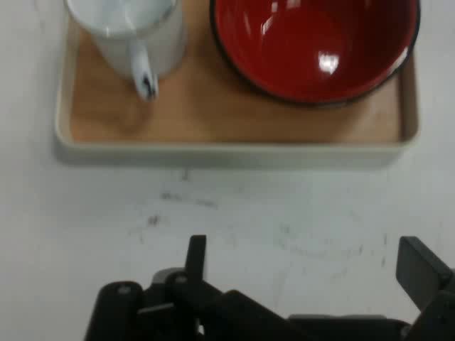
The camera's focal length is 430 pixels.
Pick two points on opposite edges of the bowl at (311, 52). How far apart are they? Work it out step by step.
True span ≈ 14.8 cm
Opposite edges: (221, 52), (411, 52)
Span in pixels = 411 - 221 = 190 px
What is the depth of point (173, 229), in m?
0.37
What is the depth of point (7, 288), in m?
0.36
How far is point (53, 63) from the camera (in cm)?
40.5
